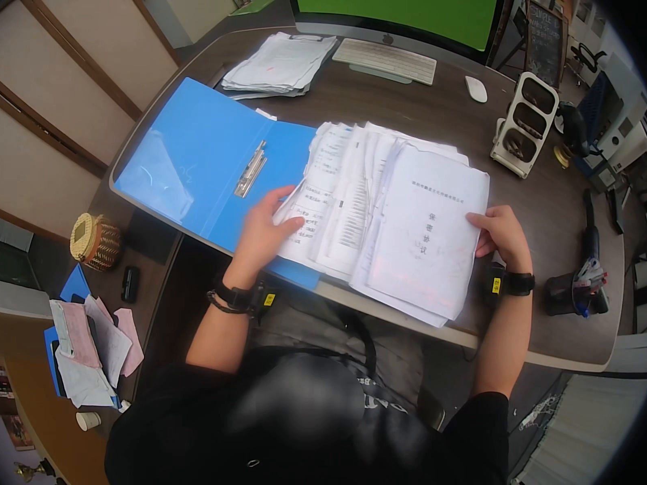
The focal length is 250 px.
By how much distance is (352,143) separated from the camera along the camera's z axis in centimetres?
46.9

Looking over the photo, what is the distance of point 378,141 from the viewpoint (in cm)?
46.3

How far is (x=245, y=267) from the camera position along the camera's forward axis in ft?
1.135

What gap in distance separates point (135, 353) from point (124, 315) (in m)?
0.127

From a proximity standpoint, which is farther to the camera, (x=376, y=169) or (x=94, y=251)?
(x=94, y=251)

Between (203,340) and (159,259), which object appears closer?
(203,340)

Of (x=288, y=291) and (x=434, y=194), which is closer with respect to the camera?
(x=434, y=194)

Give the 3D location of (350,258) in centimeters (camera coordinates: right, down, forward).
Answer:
(4.5, 2.7, 41.2)

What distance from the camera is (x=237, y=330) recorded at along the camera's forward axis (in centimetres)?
36.1

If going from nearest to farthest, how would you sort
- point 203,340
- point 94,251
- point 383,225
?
point 203,340, point 383,225, point 94,251

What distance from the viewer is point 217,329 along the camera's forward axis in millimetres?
337

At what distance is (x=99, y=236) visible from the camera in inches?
20.33

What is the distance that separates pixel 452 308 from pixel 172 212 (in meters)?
0.558

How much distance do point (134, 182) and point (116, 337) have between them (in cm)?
51.4

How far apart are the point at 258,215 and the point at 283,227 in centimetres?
4.7

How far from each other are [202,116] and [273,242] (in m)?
0.371

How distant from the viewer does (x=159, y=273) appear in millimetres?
580

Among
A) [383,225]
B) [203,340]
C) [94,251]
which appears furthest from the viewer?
[94,251]

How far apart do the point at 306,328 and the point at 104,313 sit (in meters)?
0.683

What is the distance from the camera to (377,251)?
0.407 meters

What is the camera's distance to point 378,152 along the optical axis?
0.458 m

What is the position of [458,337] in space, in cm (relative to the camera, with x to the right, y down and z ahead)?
(24.8, 16.9, 38.0)

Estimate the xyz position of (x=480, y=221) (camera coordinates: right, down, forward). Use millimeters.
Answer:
(277, -37, 375)
